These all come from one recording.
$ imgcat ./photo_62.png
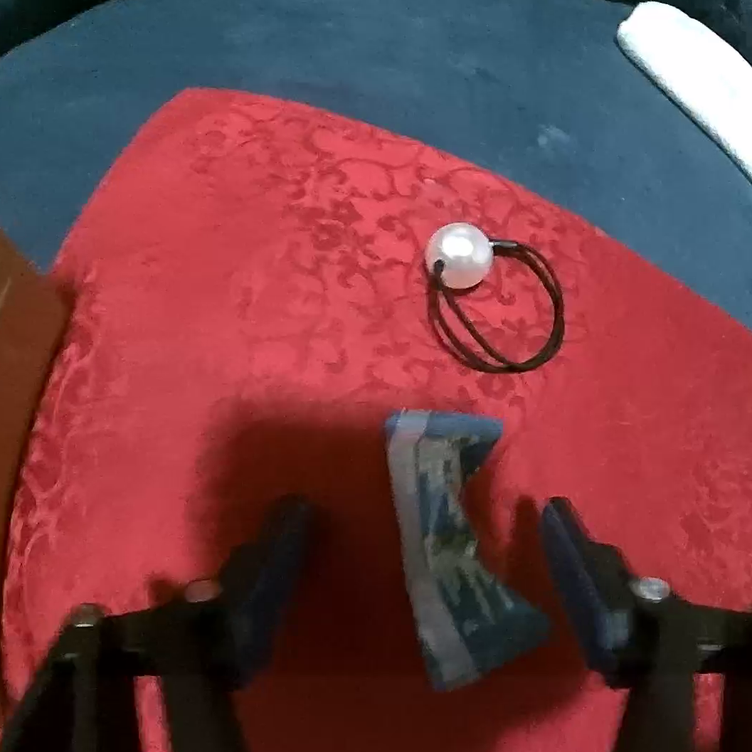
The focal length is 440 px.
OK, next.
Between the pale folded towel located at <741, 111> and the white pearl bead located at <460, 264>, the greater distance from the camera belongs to the pale folded towel.
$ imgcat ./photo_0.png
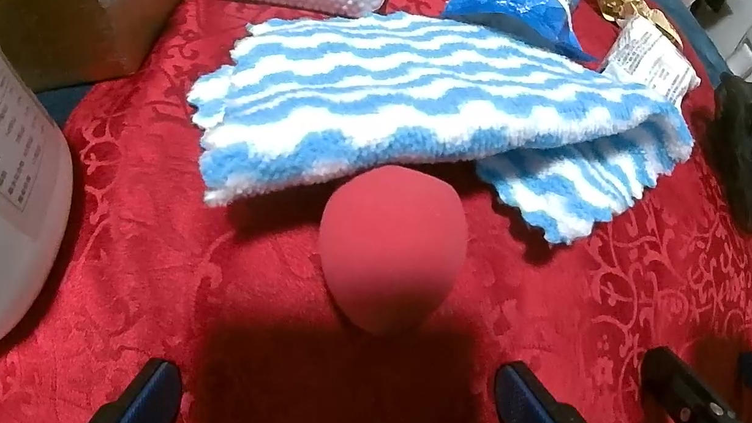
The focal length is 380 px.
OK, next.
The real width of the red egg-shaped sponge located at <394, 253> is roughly 3.6 centimeters.
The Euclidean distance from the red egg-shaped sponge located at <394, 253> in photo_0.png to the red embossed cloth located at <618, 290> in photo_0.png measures 9.4 centimeters.
